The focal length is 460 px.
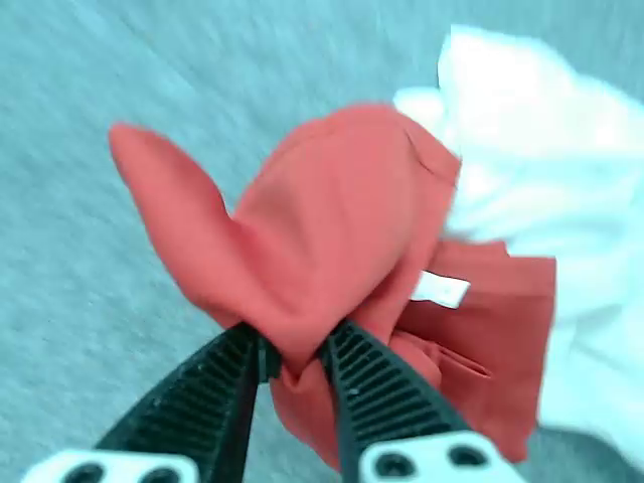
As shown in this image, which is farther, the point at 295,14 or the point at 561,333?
the point at 295,14

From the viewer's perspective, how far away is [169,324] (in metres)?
0.259

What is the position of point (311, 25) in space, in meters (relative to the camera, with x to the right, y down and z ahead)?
(0.000, -0.120, 0.262)

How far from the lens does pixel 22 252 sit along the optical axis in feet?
0.880

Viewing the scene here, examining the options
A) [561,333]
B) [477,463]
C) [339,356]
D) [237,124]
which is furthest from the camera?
[237,124]

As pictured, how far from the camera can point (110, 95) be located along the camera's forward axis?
0.270 metres

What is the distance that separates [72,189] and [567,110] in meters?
0.266

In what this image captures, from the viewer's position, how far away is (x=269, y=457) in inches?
10.02

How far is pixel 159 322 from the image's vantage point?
0.259 meters

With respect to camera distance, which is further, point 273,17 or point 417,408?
point 273,17

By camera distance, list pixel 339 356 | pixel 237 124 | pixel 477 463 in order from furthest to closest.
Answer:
pixel 237 124 > pixel 339 356 > pixel 477 463

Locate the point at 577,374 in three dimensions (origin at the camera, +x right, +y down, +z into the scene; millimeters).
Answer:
(136, 70, 234)

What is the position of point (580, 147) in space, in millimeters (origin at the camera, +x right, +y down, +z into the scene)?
(122, -41, 208)

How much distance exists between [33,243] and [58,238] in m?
0.015

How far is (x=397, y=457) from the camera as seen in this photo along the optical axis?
0.072 metres

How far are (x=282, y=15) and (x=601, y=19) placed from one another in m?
0.180

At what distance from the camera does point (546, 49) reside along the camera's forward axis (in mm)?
256

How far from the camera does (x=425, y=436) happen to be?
80 millimetres

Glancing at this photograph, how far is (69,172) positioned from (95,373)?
117 millimetres

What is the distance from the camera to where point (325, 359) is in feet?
0.372

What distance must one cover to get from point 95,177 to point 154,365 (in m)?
0.114

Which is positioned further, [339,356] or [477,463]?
[339,356]

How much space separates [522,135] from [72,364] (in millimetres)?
267
